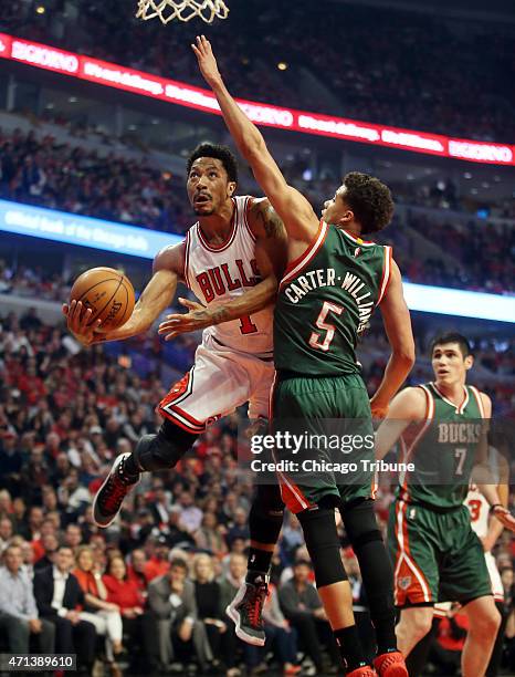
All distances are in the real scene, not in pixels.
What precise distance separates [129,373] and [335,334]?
14243 mm

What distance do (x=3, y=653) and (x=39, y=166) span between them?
13913 millimetres

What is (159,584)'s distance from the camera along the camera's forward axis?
33.3ft

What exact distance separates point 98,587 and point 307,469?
593 centimetres

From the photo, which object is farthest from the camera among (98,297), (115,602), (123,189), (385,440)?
(123,189)

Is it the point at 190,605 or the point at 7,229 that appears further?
the point at 7,229

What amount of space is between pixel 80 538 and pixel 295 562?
8.40 feet

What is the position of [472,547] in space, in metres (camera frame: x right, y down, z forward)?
(1.37, 1.33, 6.16)

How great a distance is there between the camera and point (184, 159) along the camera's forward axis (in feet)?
85.7

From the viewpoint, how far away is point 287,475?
4574mm

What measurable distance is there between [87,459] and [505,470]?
7.95 m

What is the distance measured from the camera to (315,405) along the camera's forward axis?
4.59m

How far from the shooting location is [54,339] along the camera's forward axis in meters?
17.3

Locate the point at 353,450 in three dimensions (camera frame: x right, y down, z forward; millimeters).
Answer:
(453, 531, 4562)

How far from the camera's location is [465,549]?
6117 millimetres

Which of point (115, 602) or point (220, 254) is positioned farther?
point (115, 602)

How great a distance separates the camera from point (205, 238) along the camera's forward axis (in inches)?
205

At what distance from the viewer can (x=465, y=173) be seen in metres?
31.5

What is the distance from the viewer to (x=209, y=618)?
10.3m

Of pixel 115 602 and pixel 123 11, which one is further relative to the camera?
pixel 123 11

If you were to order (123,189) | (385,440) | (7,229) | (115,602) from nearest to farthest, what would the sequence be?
(385,440) < (115,602) < (7,229) < (123,189)

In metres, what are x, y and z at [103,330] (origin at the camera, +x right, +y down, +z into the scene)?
(-0.76, -0.04, 4.73)

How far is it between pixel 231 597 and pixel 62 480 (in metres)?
3.08
